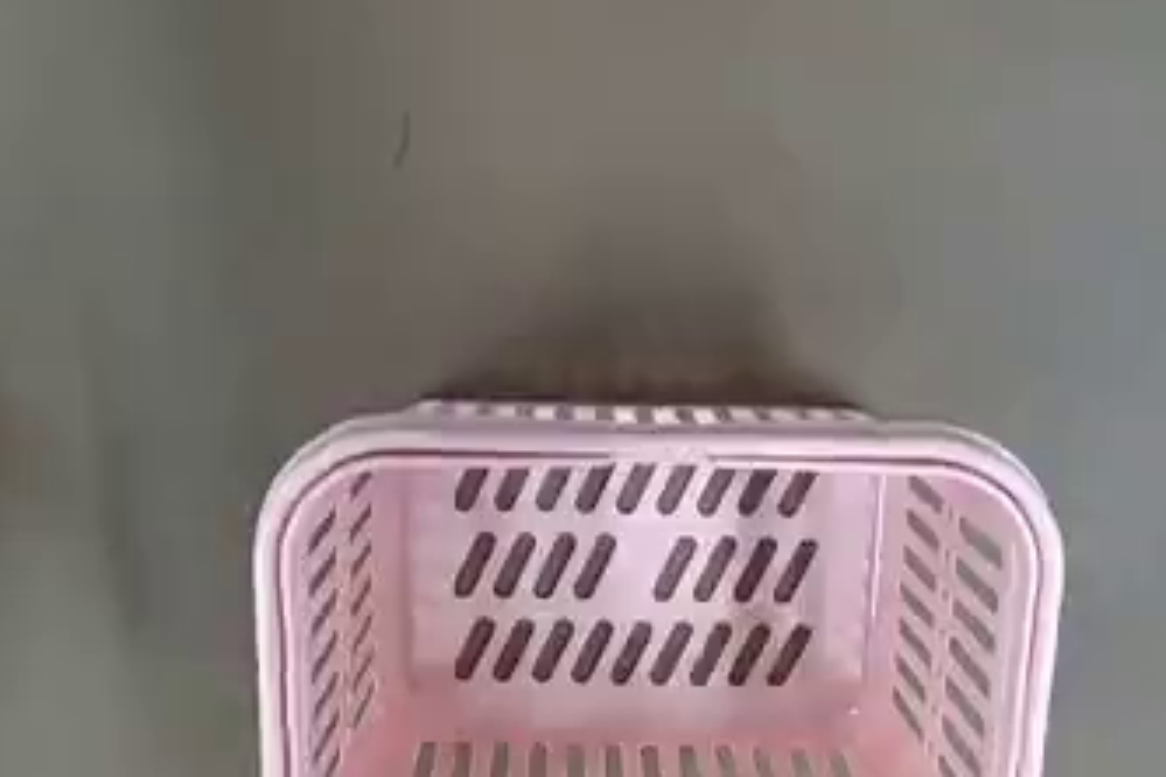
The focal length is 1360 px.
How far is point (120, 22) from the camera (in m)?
0.571
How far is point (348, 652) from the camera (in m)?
0.556
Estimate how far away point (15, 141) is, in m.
0.583
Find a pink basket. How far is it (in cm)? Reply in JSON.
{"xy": [611, 673], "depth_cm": 63.0}
